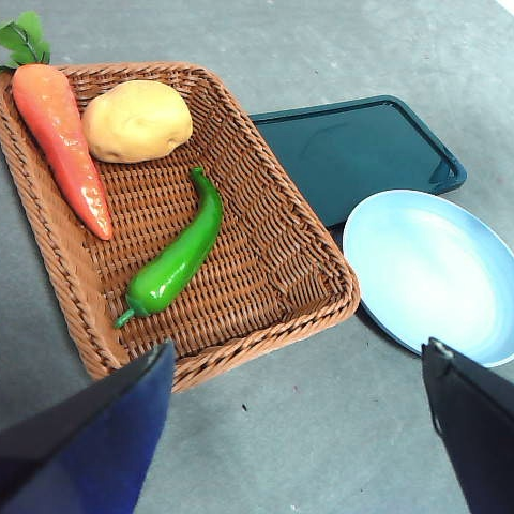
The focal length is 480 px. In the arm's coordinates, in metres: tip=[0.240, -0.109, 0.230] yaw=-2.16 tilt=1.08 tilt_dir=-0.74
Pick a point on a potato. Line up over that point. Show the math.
Potato: pixel (137, 121)
Spot straight below the gripper: below the image
Offset right in the image ≈ -0.095 m
Offset up in the image ≈ 0.272 m
Image right, in the arm's axes = (cos(yaw), sin(yaw)) = (cos(-2.16), sin(-2.16)) = (-0.556, -0.831)
Image up, in the arm's axes = (-sin(yaw), cos(yaw)) = (0.831, -0.556)
Move = offset right × image right + offset up × image up = -0.095 × (-0.556, -0.831) + 0.272 × (0.831, -0.556) = (0.279, -0.072) m
New position = tip + move = (0.240, -0.109) + (0.279, -0.072) = (0.519, -0.181) m
Distance to move = √(0.279² + (-0.072)²) = 0.288 m
Lined up before the move (within 0.02 m)? 0.288 ≥ 0.02, so no
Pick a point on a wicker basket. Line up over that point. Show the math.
Wicker basket: pixel (270, 268)
Spot straight below the gripper: below the image
Offset right in the image ≈ 0.031 m
Offset up in the image ≈ 0.194 m
Image right, in the arm's axes = (cos(yaw), sin(yaw)) = (cos(-2.16), sin(-2.16)) = (-0.556, -0.831)
Image up, in the arm's axes = (-sin(yaw), cos(yaw)) = (0.831, -0.556)
Move = offset right × image right + offset up × image up = 0.031 × (-0.556, -0.831) + 0.194 × (0.831, -0.556) = (0.144, -0.134) m
New position = tip + move = (0.240, -0.109) + (0.144, -0.134) = (0.384, -0.243) m
Distance to move = √(0.144² + (-0.134)²) = 0.197 m
Lined up before the move (within 0.02 m)? 0.197 ≥ 0.02, so no
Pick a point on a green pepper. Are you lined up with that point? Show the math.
Green pepper: pixel (176, 263)
Spot straight below the gripper: below the image
Offset right in the image ≈ -0.045 m
Offset up in the image ≈ 0.160 m
Image right, in the arm's axes = (cos(yaw), sin(yaw)) = (cos(-2.16), sin(-2.16)) = (-0.556, -0.831)
Image up, in the arm's axes = (-sin(yaw), cos(yaw)) = (0.831, -0.556)
Move = offset right × image right + offset up × image up = -0.045 × (-0.556, -0.831) + 0.160 × (0.831, -0.556) = (0.158, -0.052) m
New position = tip + move = (0.240, -0.109) + (0.158, -0.052) = (0.398, -0.161) m
Distance to move = √(0.158² + (-0.052)²) = 0.166 m
Lined up (within 0.02 m)? 0.166 ≥ 0.02, so no
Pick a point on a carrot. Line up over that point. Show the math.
Carrot: pixel (60, 145)
Spot straight below the gripper: below the image
Offset right in the image ≈ -0.143 m
Offset up in the image ≈ 0.233 m
Image right, in the arm's axes = (cos(yaw), sin(yaw)) = (cos(-2.16), sin(-2.16)) = (-0.556, -0.831)
Image up, in the arm's axes = (-sin(yaw), cos(yaw)) = (0.831, -0.556)
Move = offset right × image right + offset up × image up = -0.143 × (-0.556, -0.831) + 0.233 × (0.831, -0.556) = (0.273, -0.011) m
New position = tip + move = (0.240, -0.109) + (0.273, -0.011) = (0.513, -0.120) m
Distance to move = √(0.273² + (-0.011)²) = 0.273 m
Lined up before the move (within 0.02 m)? 0.273 ≥ 0.02, so no
